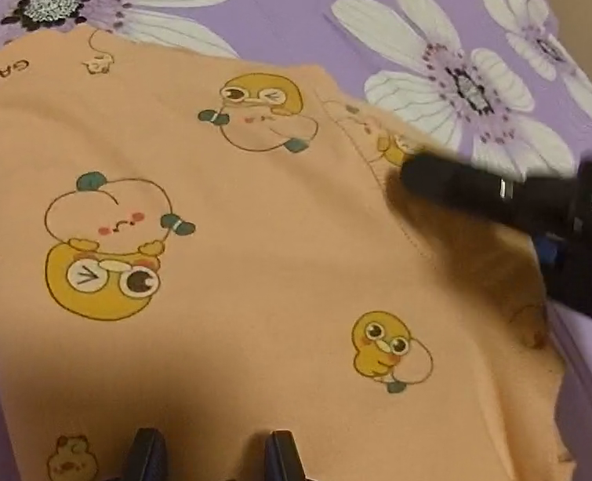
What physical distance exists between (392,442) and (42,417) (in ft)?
0.322

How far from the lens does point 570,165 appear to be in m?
0.362

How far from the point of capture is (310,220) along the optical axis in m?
0.165

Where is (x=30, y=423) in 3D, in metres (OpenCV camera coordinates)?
(-0.066, 0.044, 0.101)

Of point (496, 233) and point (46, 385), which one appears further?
point (496, 233)

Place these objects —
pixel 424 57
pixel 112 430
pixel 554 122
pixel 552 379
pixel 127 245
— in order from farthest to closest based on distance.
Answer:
pixel 554 122, pixel 424 57, pixel 552 379, pixel 127 245, pixel 112 430

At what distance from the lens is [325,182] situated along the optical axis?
0.573 feet

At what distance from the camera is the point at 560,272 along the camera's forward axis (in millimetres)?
180

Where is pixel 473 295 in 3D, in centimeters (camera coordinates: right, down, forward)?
(6.6, 1.8, 17.1)

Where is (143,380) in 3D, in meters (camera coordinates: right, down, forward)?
(-0.039, 0.036, 0.117)

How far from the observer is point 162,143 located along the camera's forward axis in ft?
0.522

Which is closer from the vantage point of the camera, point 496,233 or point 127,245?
point 127,245

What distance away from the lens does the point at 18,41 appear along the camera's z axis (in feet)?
0.520

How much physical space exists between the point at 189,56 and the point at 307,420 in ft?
0.488

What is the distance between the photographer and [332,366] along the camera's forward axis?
13.9 cm

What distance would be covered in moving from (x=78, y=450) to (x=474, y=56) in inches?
16.80

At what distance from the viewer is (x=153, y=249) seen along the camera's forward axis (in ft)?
0.454

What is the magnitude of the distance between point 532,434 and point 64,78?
8.26 inches

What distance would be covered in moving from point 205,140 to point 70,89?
0.173ft

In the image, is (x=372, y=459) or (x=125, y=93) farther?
(x=125, y=93)

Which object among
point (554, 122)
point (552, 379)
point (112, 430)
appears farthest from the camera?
point (554, 122)

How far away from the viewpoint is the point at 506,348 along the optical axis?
0.533 ft
